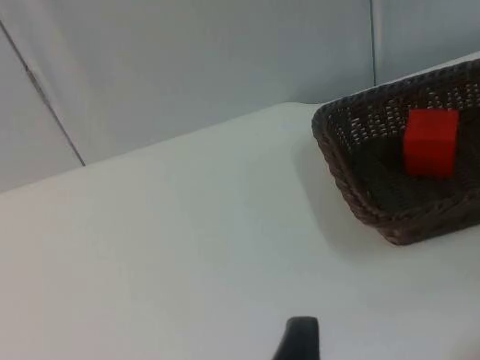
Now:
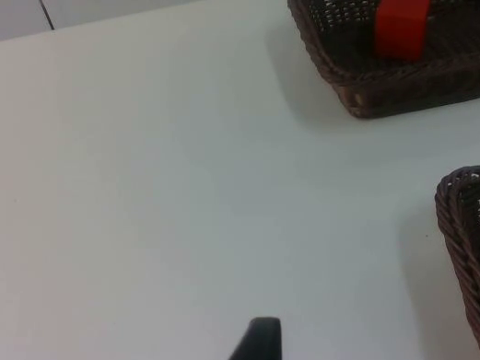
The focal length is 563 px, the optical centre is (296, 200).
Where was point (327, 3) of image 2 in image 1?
[352, 123]
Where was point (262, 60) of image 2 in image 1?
[291, 183]
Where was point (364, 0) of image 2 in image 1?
[389, 116]
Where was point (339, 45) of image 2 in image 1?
[368, 164]
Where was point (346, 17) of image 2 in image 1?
[373, 134]
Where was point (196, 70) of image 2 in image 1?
[227, 200]
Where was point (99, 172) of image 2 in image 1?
[139, 328]
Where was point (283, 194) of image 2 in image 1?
[327, 341]
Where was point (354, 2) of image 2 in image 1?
[379, 119]
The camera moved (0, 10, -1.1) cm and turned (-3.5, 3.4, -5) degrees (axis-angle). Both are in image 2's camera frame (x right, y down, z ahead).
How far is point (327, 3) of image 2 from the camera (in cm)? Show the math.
Same point in image 1: (352, 123)
Lens distortion: small
Corrected for the turn = (352, 123) rotated by (3.5, -3.4, 5) degrees = (327, 92)
Disparity in y = 92 - 3 = 89 px
Pixels from centre = 92 - 200 = -108 px
Depth = (focal length × move down - pixels from centre × move ahead) / disparity = (563 × 10 - (-108) × (-1.1)) / 89 = (5630 - 118.8) / 89 = 5511.2 / 89 = 61.9 cm
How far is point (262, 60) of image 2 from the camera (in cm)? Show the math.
Same point in image 1: (291, 183)
Lens distortion: small
Corrected for the turn = (291, 183) rotated by (3.5, -3.4, 5) degrees = (261, 147)
Disparity in y = 147 - 60 = 87 px
Pixels from centre = 147 - 200 = -53 px
Depth = (focal length × move down - pixels from centre × move ahead) / disparity = (563 × 10 - (-53) × (-1.1)) / 87 = (5630 - 58.3) / 87 = 5571.7 / 87 = 64.0 cm
